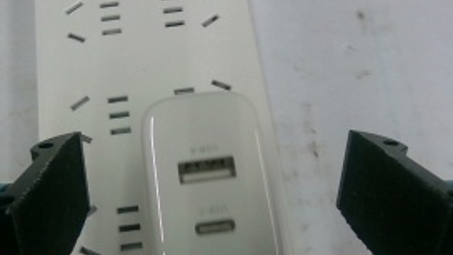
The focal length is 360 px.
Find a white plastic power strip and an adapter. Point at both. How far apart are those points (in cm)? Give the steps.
White plastic power strip: pixel (147, 39), depth ~ 14.2 cm
Adapter: pixel (217, 250), depth ~ 12.0 cm
Gap across the image ~ 8.3 cm
Depth gap = 14.2 - 12.0 = 2.2 cm
Distance = sqrt(gap across the image**2 + depth gap**2) = sqrt(8.3**2 + 2.2**2) = 8.6 cm
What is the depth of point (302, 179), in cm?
15.9
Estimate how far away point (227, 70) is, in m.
0.14
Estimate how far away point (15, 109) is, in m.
0.17
